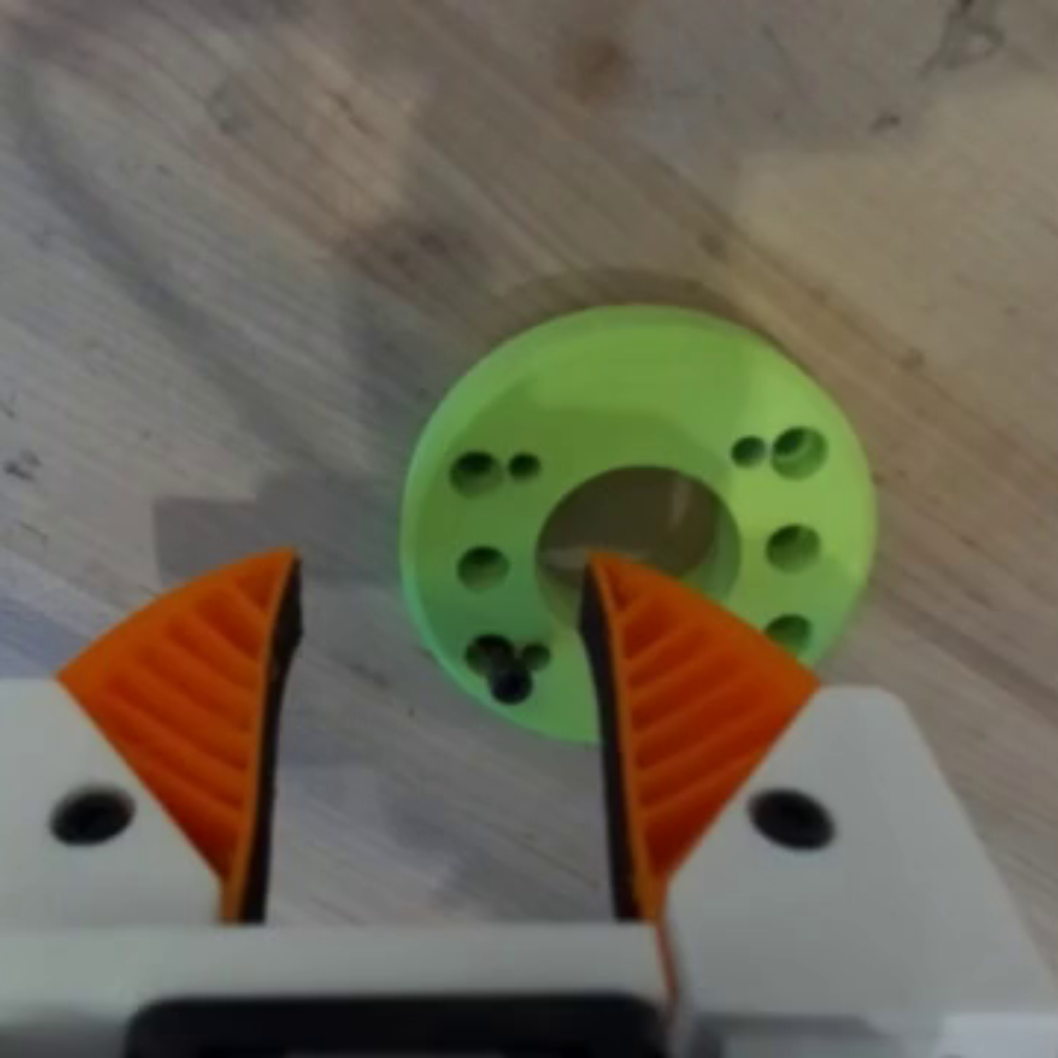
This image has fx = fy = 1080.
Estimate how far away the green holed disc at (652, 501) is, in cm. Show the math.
True size ≈ 8.6 cm
Opposite edges: (402, 591), (854, 430)
Size in the image = √((854 - 402)² + (591 - 430)²) = 480 px
Distance = focal length · true size / size in the image = 1080 · 8.6 / 480 = 19.4 cm
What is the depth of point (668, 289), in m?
0.20
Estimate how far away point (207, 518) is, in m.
0.22
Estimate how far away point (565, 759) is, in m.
0.24
